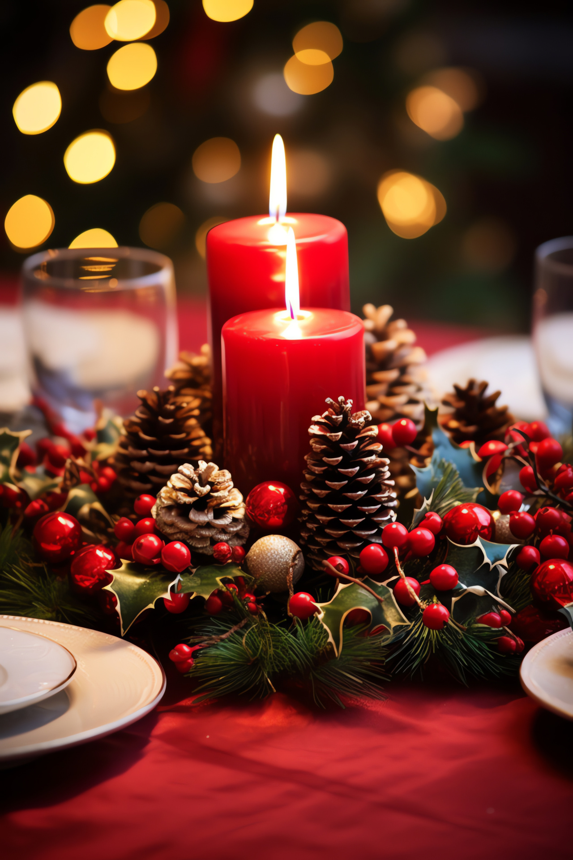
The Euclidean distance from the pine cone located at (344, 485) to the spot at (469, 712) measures 11.5cm.
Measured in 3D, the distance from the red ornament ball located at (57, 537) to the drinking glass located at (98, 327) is 17.7cm.
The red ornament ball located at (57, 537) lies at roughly 62.5cm from the camera.
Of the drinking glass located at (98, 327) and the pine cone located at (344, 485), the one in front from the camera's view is the pine cone.
